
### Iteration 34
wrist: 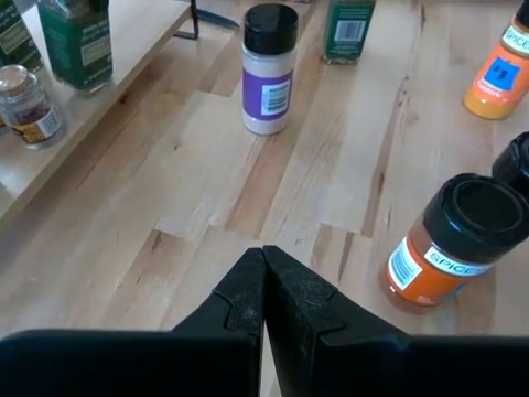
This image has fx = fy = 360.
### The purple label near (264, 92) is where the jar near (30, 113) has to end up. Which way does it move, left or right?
right


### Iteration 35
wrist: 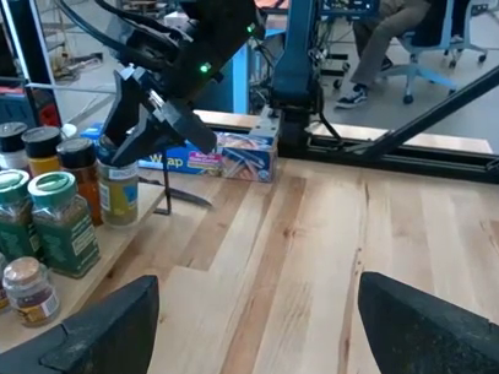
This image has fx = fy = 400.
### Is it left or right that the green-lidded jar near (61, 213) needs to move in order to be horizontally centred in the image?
right

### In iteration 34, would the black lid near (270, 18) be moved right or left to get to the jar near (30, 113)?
left

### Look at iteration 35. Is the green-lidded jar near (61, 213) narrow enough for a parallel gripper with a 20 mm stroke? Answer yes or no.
no

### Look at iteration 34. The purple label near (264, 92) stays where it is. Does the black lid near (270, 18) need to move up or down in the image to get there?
down

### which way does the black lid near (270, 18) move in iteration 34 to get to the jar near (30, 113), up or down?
down

